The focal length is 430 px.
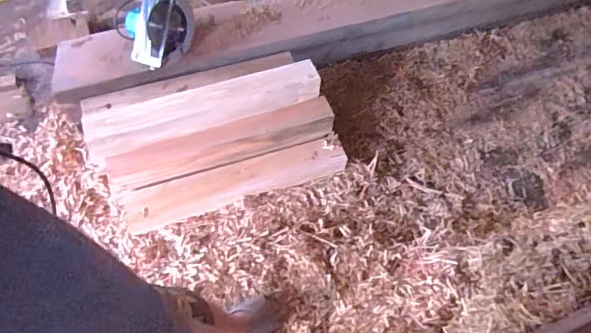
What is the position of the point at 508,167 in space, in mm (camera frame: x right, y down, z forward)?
(825, 4, 1665)

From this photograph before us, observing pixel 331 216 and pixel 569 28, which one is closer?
pixel 331 216

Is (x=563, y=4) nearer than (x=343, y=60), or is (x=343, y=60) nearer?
(x=343, y=60)

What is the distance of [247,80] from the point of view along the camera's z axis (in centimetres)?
138.1

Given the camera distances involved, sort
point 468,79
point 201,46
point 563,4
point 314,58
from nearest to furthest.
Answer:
point 201,46 → point 314,58 → point 468,79 → point 563,4

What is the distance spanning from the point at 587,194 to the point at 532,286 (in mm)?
707

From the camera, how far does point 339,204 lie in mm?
1507

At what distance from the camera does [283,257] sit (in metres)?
1.391

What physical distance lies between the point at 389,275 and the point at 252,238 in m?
0.446

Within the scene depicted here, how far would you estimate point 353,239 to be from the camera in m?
1.411

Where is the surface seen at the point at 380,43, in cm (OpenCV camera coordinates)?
(35.1, -50.6, 176.9)

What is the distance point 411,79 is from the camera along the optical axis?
186.2cm

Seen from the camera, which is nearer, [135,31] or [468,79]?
[135,31]

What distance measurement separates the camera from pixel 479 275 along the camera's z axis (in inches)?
45.86

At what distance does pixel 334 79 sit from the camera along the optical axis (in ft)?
5.825

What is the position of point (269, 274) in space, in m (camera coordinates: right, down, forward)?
(-0.083, 0.342, 1.371)

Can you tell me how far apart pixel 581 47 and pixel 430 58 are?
0.808 metres

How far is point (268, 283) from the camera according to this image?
1360mm

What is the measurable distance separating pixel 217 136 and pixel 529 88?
55.19 inches

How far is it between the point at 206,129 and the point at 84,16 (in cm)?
103.1

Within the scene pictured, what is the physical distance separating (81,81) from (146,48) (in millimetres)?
260

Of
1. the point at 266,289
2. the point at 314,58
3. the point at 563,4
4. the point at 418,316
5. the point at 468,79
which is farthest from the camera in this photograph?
the point at 563,4

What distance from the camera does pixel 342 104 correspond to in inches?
69.32
